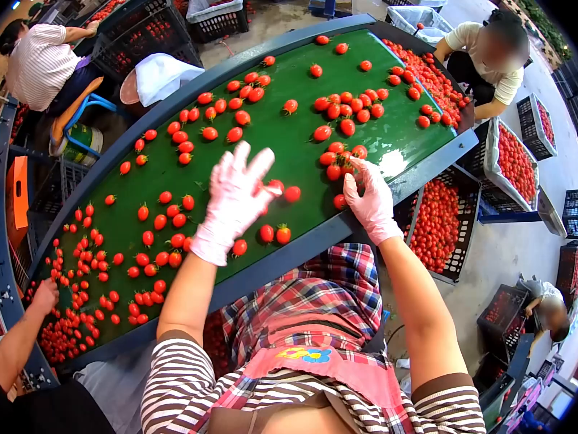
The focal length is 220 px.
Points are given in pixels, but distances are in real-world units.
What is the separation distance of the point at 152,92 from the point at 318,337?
997 millimetres

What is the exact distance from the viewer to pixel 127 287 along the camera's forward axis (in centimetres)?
42.9

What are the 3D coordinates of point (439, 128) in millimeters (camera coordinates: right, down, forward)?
(375, -222, 427)

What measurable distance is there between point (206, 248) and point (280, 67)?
0.441m

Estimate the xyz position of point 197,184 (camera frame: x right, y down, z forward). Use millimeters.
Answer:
(-193, -70, 439)

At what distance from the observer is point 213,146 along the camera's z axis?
446 mm

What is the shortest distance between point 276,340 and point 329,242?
20.0cm

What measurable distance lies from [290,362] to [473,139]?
619 mm

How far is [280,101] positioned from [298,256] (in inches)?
13.23

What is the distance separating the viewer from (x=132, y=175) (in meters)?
0.442

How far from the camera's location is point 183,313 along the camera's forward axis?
0.287m

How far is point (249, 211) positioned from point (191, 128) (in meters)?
0.272

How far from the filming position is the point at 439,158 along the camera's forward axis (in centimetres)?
40.6

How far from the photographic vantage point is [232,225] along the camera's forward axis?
340 millimetres

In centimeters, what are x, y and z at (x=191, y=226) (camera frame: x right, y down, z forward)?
(-20.3, 1.9, 43.3)

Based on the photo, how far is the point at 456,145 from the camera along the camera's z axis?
0.399 m

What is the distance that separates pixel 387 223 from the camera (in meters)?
0.353

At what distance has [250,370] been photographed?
0.220m
